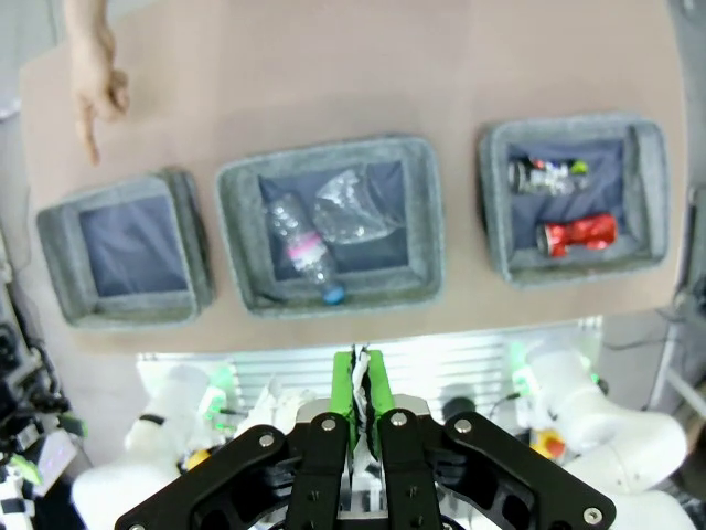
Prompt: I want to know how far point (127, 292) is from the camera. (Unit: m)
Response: ~0.638m

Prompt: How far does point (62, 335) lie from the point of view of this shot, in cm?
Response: ~173.6cm

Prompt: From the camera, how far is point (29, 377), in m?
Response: ~1.783m

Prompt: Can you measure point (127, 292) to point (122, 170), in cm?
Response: ~21.1cm

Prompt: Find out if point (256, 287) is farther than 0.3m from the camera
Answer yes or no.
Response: yes

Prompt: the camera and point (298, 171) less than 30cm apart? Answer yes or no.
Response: no

